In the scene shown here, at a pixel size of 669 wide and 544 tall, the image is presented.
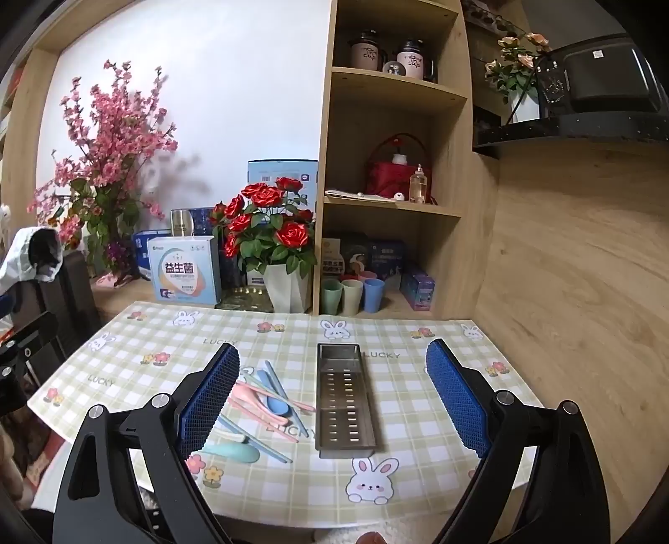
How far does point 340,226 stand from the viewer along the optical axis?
103.9cm

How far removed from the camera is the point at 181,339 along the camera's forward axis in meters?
0.603

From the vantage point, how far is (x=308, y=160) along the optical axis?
35.52 inches

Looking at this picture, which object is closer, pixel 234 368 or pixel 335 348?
pixel 234 368

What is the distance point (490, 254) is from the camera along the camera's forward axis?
0.711 m

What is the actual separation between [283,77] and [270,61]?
0.380 ft

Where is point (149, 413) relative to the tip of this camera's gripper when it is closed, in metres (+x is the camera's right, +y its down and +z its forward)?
(-0.057, 0.006, -0.072)

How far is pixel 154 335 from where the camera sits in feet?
1.948

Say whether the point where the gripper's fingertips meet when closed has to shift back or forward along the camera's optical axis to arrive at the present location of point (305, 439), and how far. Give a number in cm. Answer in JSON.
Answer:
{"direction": "forward", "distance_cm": 24.4}

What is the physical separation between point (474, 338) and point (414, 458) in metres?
0.479

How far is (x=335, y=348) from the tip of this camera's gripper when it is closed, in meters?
0.473

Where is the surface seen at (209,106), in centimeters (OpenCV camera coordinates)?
(-52.9, -75.0, 86.1)

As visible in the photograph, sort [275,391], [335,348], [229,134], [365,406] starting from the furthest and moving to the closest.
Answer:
1. [229,134]
2. [335,348]
3. [275,391]
4. [365,406]

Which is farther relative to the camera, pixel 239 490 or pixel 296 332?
pixel 296 332

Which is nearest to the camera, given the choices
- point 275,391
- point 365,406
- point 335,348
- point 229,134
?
point 365,406

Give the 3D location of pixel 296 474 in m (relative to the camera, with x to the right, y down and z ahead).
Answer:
(-0.050, 0.297, 0.305)

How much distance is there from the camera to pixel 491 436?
5.6 cm

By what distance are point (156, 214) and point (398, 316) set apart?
1044mm

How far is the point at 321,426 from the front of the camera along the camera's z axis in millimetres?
401

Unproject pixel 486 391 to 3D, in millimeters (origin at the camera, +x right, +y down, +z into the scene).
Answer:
(54, 39, 71)

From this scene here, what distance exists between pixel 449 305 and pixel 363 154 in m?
0.639

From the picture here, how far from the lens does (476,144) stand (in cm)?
60.1

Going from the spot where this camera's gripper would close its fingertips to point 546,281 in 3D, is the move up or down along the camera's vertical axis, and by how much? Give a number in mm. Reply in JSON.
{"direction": "up", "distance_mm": 28}

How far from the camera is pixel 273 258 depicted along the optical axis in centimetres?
67.0

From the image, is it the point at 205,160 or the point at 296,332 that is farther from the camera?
the point at 205,160

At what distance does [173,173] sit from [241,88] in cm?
48.4

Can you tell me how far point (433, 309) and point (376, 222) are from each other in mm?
420
